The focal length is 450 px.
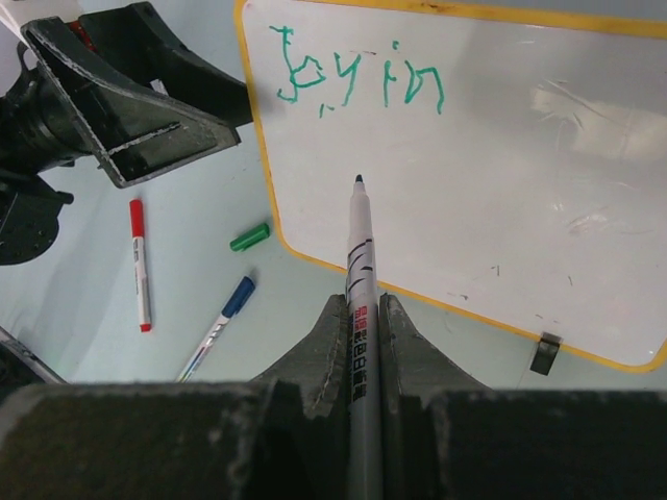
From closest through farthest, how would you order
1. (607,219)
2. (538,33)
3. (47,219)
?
(538,33)
(607,219)
(47,219)

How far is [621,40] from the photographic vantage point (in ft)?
0.602

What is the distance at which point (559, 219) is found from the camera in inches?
9.68

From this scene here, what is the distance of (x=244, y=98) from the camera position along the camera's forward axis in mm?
319

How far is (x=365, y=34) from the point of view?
24.2 cm

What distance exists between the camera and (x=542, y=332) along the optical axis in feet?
0.984

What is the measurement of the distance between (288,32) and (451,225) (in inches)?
6.07

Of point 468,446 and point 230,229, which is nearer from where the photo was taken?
point 468,446

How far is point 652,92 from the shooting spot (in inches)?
7.39

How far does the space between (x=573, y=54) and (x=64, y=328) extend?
549 mm

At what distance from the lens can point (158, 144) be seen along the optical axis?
286 mm

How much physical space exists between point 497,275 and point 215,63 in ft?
1.262

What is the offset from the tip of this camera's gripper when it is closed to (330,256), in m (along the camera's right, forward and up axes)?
(-0.013, 0.219, 0.012)

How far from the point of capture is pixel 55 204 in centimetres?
36.2

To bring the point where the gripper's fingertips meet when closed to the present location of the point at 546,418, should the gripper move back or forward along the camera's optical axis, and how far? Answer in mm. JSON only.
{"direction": "back", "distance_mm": 117}

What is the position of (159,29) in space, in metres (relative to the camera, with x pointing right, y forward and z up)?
(-0.123, 0.328, 0.157)

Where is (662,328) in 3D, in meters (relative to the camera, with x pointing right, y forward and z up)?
(0.197, 0.251, -0.047)

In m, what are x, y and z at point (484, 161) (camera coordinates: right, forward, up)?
(0.086, 0.249, 0.050)

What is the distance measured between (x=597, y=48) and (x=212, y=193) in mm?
371

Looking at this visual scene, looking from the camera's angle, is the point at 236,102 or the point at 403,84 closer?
the point at 403,84

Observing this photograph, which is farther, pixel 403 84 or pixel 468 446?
pixel 403 84

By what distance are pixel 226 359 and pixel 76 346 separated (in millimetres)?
194

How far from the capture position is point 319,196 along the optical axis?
33.4 cm

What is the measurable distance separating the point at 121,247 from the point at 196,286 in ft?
0.369

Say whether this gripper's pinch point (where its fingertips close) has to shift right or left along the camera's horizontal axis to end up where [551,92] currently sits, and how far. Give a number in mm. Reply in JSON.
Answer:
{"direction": "right", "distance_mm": 95}

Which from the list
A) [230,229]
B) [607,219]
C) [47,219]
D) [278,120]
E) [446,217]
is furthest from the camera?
[230,229]

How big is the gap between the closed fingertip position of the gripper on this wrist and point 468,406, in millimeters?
116
